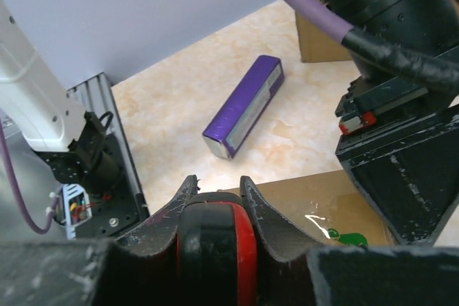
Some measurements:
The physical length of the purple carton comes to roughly 7.6 inches.
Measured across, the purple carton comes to 2.4 inches.
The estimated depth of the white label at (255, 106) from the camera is 19.0 inches.
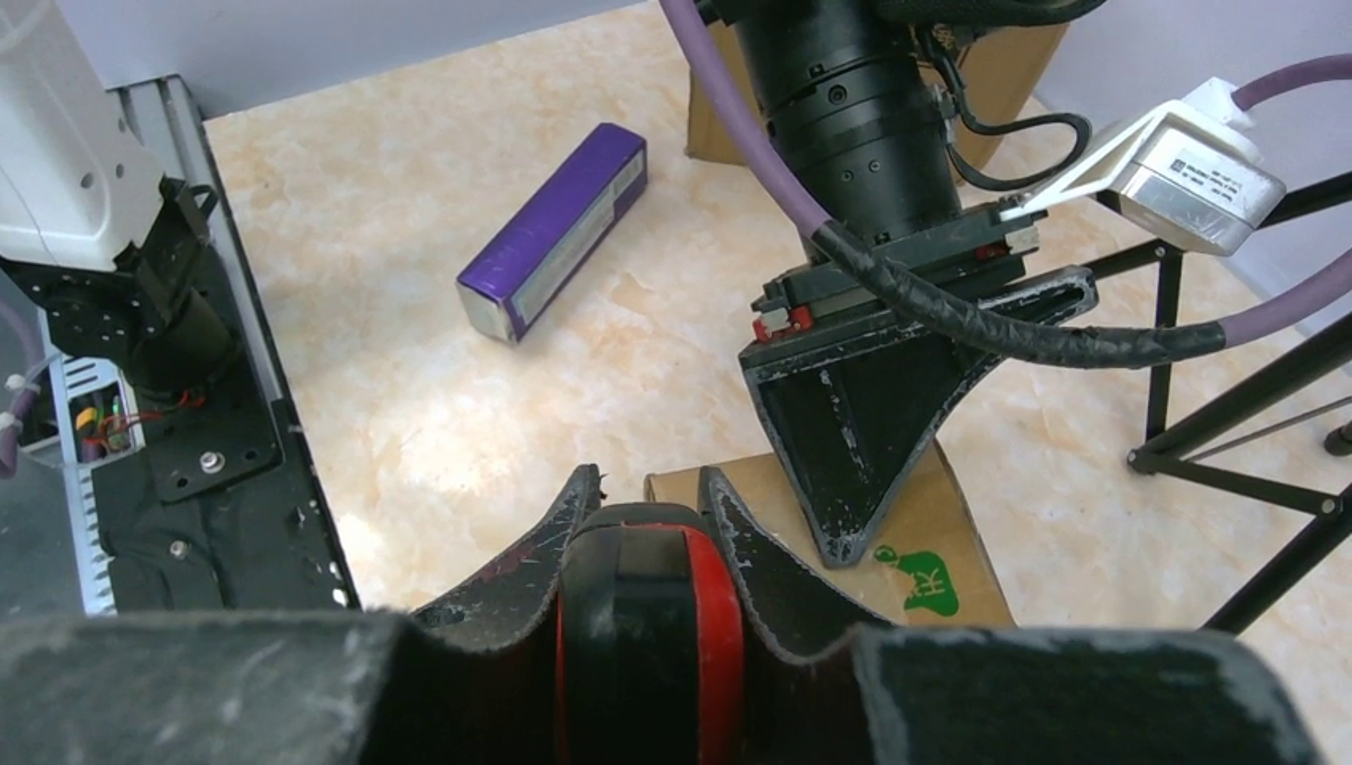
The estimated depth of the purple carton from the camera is 17.9 inches.
